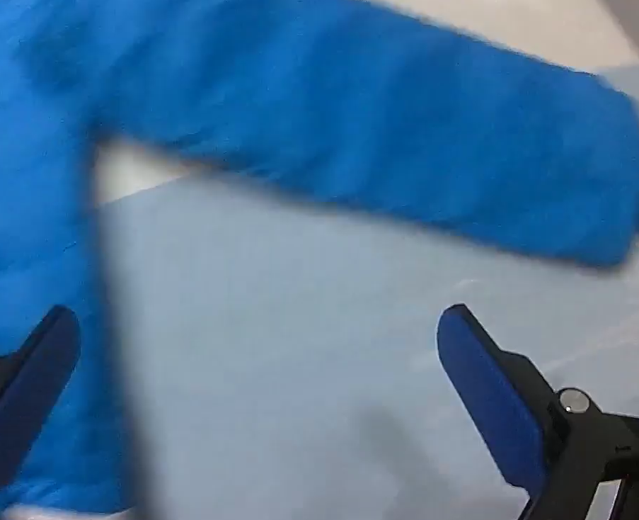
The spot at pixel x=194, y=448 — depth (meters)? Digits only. 0.204
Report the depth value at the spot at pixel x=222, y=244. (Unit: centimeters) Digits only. 22.6
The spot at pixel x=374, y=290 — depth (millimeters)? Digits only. 222
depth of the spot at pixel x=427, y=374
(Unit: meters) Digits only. 0.213
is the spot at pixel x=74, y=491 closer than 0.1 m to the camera no
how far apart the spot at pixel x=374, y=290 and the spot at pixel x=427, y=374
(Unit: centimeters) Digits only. 5.2
